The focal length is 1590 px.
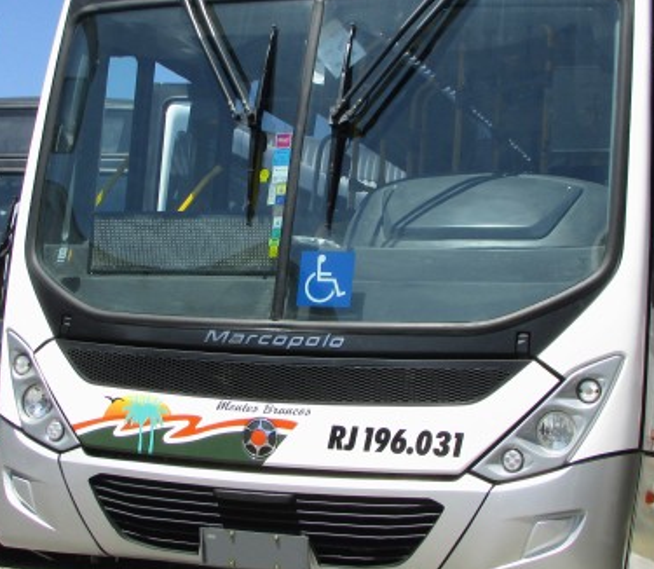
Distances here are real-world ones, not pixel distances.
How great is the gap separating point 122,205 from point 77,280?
38cm

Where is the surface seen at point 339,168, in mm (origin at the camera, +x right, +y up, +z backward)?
(49, 465, -6365)

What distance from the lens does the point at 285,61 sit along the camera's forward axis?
6635 millimetres

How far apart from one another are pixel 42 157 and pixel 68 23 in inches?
26.4

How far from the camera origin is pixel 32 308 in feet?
22.0

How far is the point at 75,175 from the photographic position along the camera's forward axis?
22.8 feet

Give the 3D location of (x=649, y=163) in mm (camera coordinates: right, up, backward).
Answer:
(1267, 476, -6256)

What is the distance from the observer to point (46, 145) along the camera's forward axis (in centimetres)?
705

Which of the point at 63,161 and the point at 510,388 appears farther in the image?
the point at 63,161

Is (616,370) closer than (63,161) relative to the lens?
Yes

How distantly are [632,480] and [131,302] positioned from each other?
83.3 inches

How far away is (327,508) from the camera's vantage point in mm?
5988

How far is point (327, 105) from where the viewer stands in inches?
255

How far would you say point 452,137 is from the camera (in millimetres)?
6366

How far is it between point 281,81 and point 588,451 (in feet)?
6.59

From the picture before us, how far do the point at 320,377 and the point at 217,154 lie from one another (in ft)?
3.76

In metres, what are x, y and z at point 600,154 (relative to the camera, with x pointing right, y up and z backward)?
(1.08, 0.51, -6.29)

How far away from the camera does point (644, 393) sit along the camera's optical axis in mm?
5993

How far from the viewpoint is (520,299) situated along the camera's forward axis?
19.6ft

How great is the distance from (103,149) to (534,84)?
193cm
